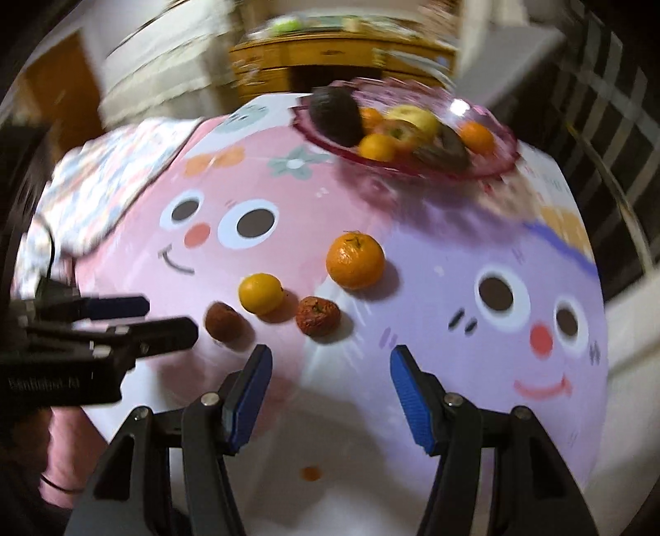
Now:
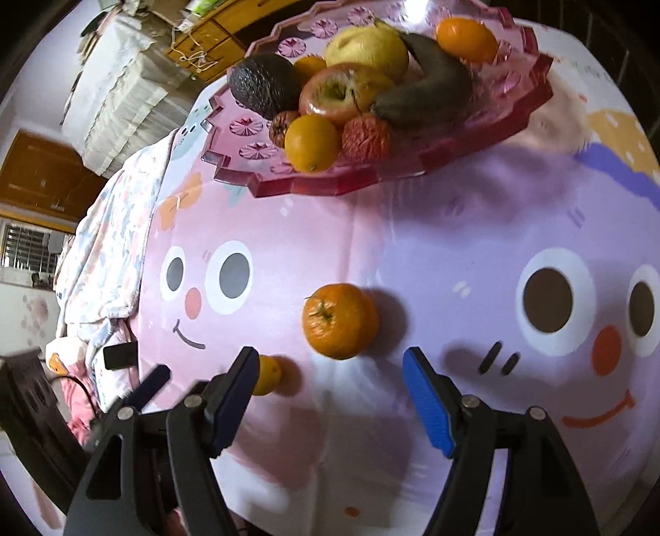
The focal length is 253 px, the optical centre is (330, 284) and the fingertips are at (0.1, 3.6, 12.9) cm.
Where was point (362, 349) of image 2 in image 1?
[371, 280]
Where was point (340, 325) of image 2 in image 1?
[366, 252]
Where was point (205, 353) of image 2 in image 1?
[193, 279]
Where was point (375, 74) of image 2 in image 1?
[423, 134]
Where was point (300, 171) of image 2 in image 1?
[370, 159]
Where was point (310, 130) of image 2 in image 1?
[383, 143]
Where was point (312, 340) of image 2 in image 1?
[334, 263]
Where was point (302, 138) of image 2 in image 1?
[377, 144]
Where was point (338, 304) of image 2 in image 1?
[367, 239]
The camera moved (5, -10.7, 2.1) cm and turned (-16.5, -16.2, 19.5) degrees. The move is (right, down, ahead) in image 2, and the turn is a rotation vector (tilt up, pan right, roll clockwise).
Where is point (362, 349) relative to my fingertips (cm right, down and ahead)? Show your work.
Same point in image 1: (371, 280)
Lens distortion: small
Without the rotation = (371, 280) rotated by (16.5, 16.2, -19.5) degrees = (436, 172)
Parallax in y = 172 - 349 = -177 px
Pixels from centre = 172 - 284 = -112 px
Depth = (focal length × move down - pixels from centre × move ahead) / parallax = (253 × (-10.7) - (-112) × 2.1) / (-177) = (-2707.1 - (-235.2)) / (-177) = -2471.9 / (-177) = 14.0 cm
Right of the camera = (x - centre x) × depth / focal length = (362 - 330) × 14.0 / 253 = 1.8 cm
Down from the camera = (y - centre y) × depth / focal length = (349 - 284) × 14.0 / 253 = 3.6 cm
Offset = (right, down, depth) - fingertips = (1.8, 3.6, 14.0) - (0.1, 3.6, 12.9) = (1.7, 0.0, 1.1) cm
Between the fingers? maybe
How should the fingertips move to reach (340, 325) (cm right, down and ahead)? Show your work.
Same point in image 1: (366, 252)
Lens distortion: small
Without the rotation = (366, 252) rotated by (16.5, 16.2, -19.5) degrees = (421, 142)
Parallax in y = 142 - 325 = -183 px
Pixels from centre = 142 - 284 = -142 px
Depth = (focal length × move down - pixels from centre × move ahead) / parallax = (253 × (-10.7) - (-142) × 2.1) / (-183) = (-2707.1 - (-298.2)) / (-183) = -2408.9 / (-183) = 13.2 cm
Right of the camera = (x - centre x) × depth / focal length = (340 - 330) × 13.2 / 253 = 0.5 cm
Down from the camera = (y - centre y) × depth / focal length = (325 - 284) × 13.2 / 253 = 2.1 cm
Offset = (right, down, depth) - fingertips = (0.5, 2.1, 13.2) - (0.1, 3.6, 12.9) = (0.4, -1.5, 0.3) cm
Between the fingers? maybe
